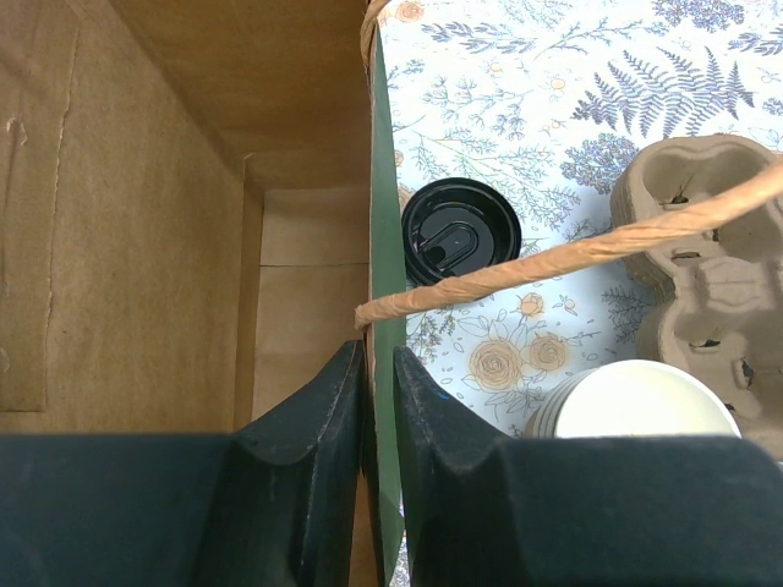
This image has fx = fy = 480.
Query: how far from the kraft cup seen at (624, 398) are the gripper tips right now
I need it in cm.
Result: around 15.3 cm
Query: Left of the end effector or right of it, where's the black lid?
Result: right
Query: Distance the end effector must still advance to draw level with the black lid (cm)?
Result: around 19.3 cm
